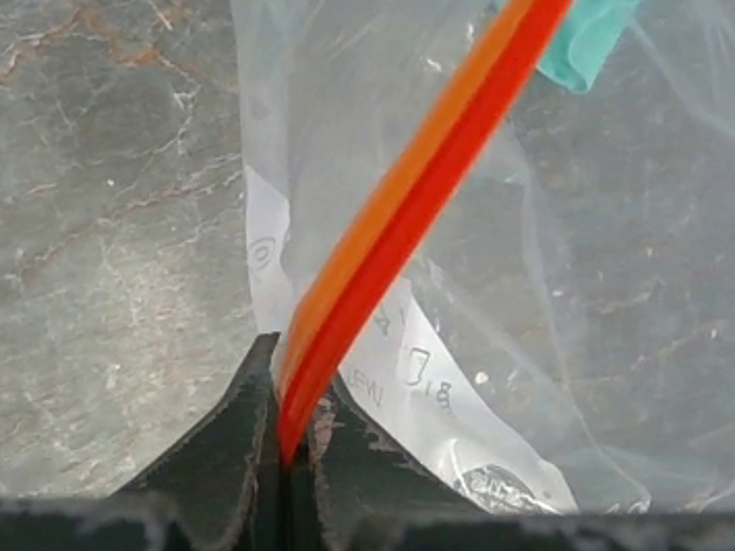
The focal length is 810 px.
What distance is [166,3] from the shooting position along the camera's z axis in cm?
26.6

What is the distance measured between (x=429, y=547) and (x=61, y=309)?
0.271 metres

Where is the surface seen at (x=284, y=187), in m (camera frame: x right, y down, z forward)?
(-0.033, -0.035, 0.317)

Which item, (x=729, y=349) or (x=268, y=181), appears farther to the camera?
(x=729, y=349)

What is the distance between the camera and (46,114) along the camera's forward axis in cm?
25.8

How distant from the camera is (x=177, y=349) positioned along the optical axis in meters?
0.308

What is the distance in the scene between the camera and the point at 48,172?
264 mm

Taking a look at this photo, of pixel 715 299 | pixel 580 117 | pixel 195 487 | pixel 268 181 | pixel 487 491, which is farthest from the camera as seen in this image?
pixel 715 299

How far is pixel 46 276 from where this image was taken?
10.82 inches

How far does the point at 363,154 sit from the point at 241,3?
0.258ft

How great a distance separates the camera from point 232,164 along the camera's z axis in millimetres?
296

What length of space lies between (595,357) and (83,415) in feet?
0.838

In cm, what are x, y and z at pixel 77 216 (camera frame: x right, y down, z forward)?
(-10.1, -2.1, 27.4)

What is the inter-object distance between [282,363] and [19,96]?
177 mm

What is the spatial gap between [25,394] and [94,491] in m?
0.051

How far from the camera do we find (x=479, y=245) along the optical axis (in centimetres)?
36.4

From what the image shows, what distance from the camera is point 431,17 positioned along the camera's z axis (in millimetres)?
320

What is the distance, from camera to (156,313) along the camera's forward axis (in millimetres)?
299

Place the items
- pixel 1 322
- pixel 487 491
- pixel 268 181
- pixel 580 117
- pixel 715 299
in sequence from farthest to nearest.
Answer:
pixel 715 299, pixel 487 491, pixel 580 117, pixel 268 181, pixel 1 322

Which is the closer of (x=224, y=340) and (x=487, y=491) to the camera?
(x=224, y=340)

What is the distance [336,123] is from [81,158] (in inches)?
3.98

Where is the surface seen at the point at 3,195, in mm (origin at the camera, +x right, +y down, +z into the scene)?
(-122, -27, 259)
